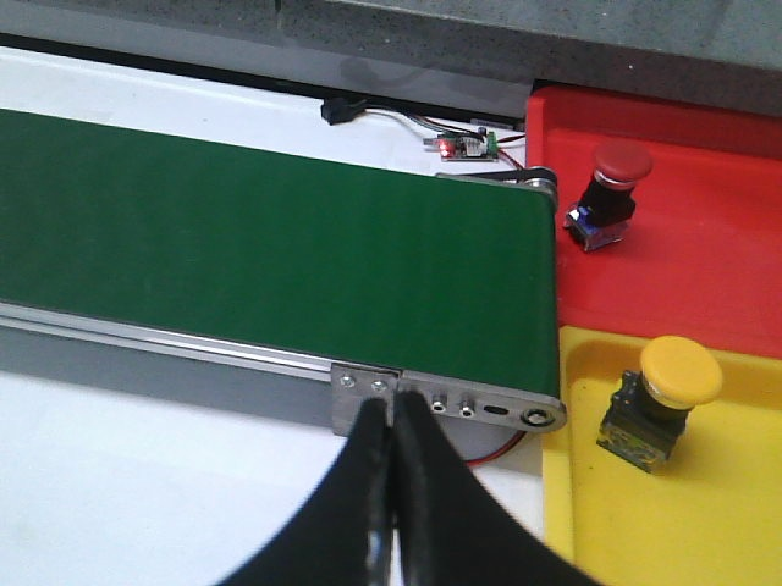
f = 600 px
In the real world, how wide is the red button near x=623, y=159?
3.6 cm

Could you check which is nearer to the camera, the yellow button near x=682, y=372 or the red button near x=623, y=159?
The yellow button

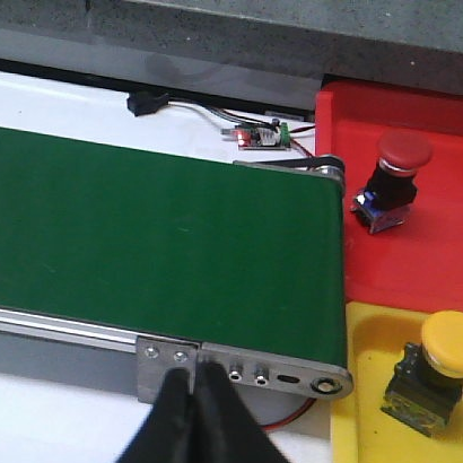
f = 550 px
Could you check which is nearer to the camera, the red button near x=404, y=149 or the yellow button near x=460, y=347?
The yellow button

